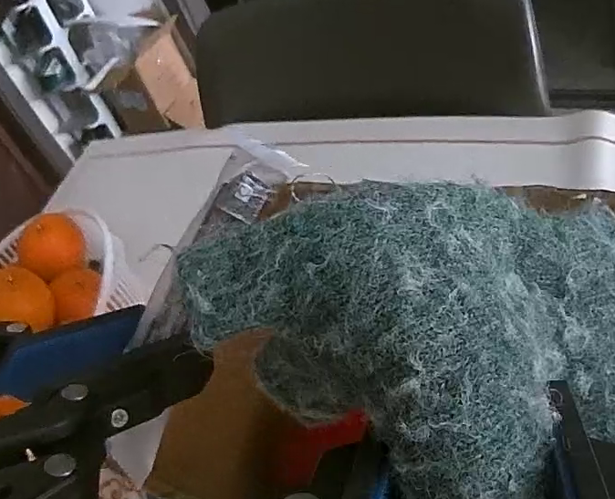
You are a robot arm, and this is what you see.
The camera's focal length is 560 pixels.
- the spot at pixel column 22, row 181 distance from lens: 78.2 inches
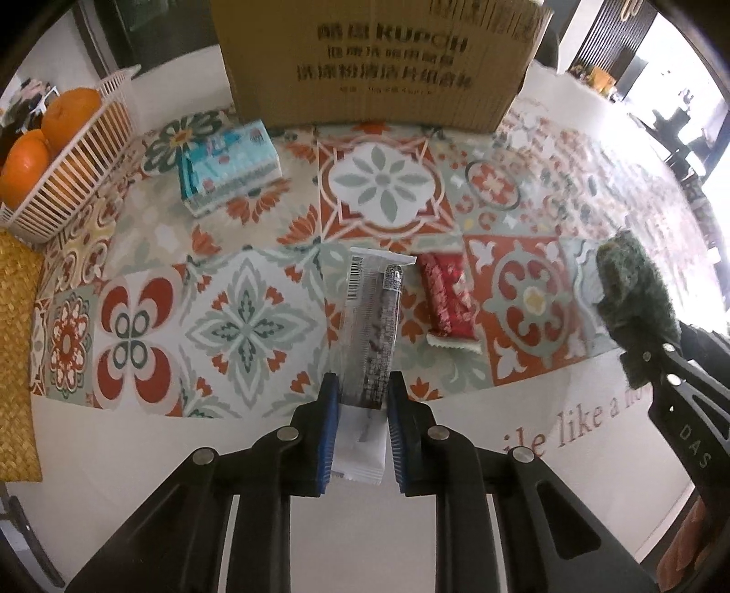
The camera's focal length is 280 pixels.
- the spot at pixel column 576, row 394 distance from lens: 5.9 inches
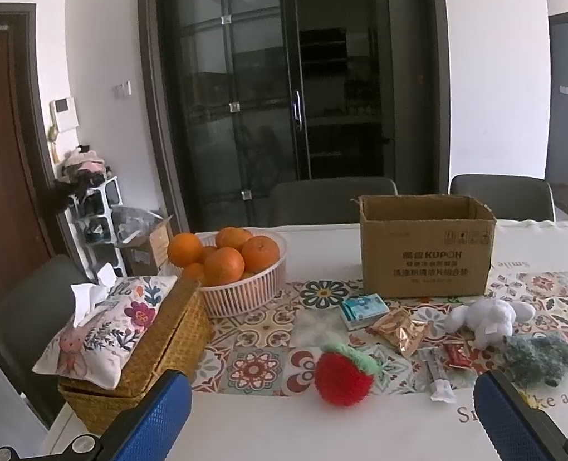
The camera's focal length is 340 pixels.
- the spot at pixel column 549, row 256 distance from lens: 25.1 inches
